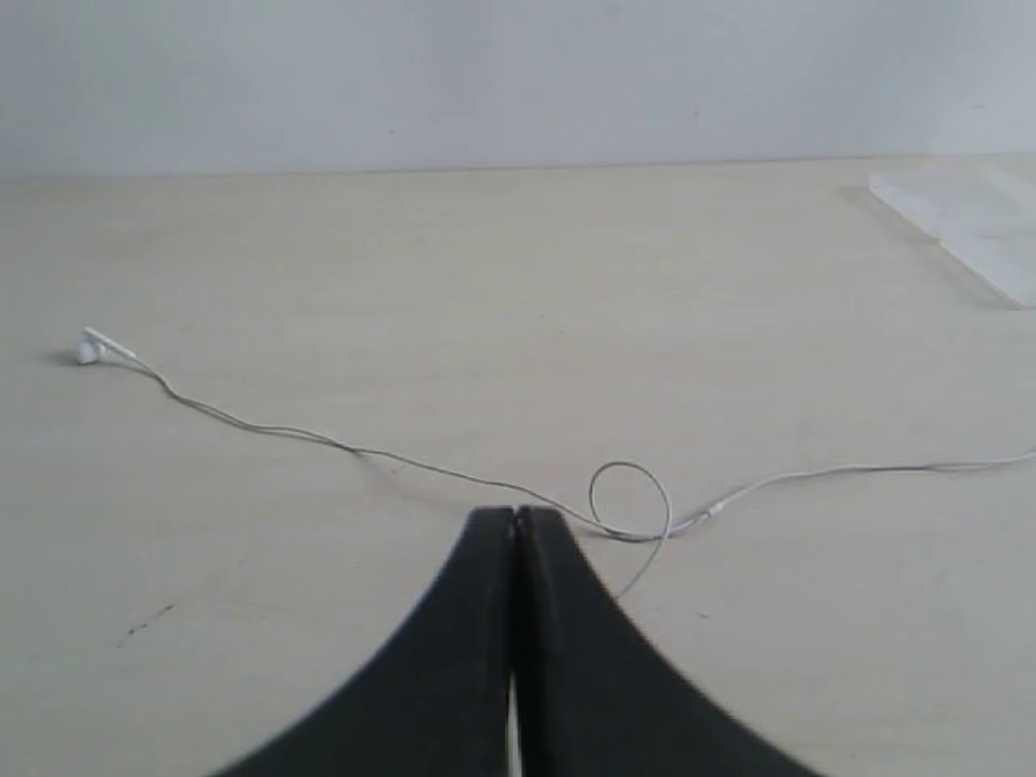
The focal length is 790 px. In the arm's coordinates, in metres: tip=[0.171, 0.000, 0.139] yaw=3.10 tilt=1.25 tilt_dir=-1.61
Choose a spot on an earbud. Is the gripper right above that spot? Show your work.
Earbud: at (89, 347)
Spot straight below the gripper: below the image
Gap right in the image ≈ -0.244 m
Gap up in the image ≈ 0.282 m
Image right, in the arm's axes = (cos(yaw), sin(yaw)) = (cos(3.10), sin(3.10)) = (-0.999, 0.042)
Image up, in the arm's axes = (-sin(yaw), cos(yaw)) = (-0.042, -0.999)
Move = gap right * image right + gap up * image up = -0.244 * (-0.999, 0.042) + 0.282 * (-0.042, -0.999) = (0.232, -0.292) m
New position = tip + move = (0.171, 0.000) + (0.232, -0.292) = (0.403, -0.292) m
Length of the move = sqrt(0.232^2 + (-0.292)^2) = 0.373 m
Lined up (within 0.02 m)? 0.373 >= 0.02, so no
